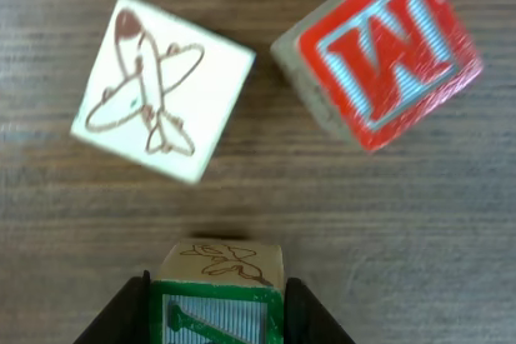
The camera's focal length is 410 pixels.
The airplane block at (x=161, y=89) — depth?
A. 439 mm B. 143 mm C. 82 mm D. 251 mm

C. 82 mm

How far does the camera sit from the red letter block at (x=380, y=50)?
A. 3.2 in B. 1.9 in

A. 3.2 in

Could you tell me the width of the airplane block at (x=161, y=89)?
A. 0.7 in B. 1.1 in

B. 1.1 in

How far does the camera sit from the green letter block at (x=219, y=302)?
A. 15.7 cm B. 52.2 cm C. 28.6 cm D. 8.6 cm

D. 8.6 cm

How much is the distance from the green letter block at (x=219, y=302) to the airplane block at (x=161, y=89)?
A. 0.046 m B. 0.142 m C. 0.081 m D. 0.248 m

A. 0.046 m

